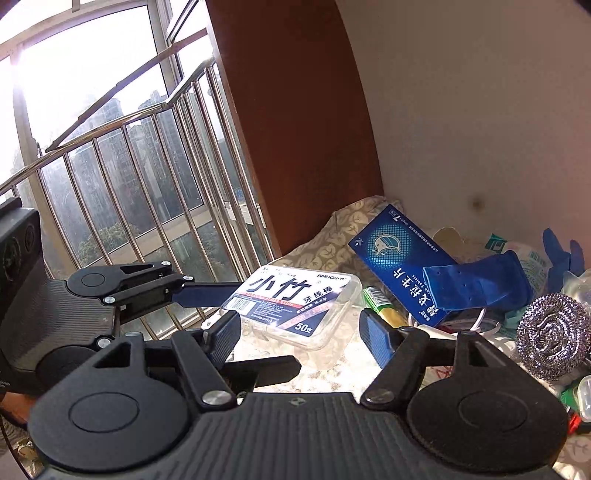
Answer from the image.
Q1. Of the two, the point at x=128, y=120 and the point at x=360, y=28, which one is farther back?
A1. The point at x=128, y=120.

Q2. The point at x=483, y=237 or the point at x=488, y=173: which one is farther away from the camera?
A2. The point at x=483, y=237.

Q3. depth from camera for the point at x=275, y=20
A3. About 267 millimetres.

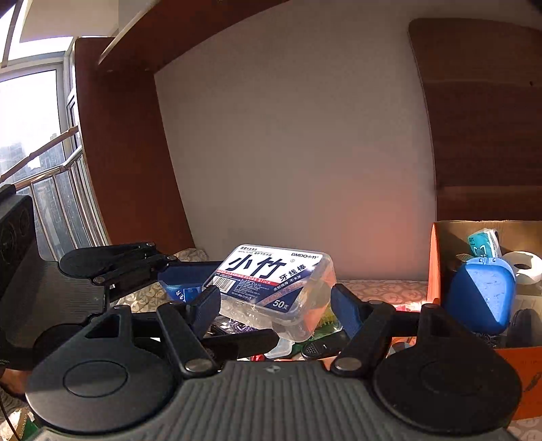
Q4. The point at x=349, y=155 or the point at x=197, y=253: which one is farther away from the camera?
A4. The point at x=197, y=253.

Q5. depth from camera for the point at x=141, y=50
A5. About 330 millimetres.

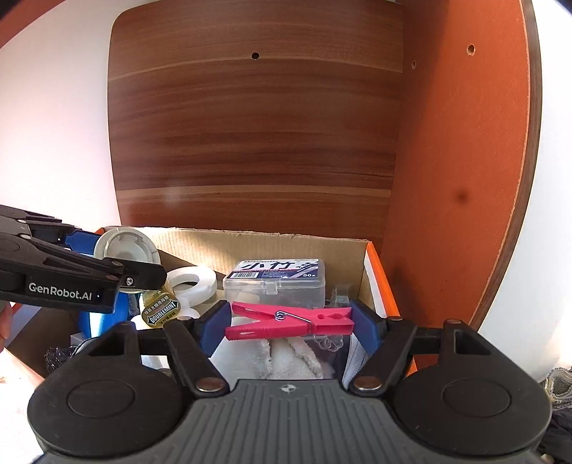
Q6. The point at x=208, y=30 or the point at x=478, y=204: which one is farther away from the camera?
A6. The point at x=208, y=30.

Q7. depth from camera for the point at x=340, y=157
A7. About 260 millimetres.

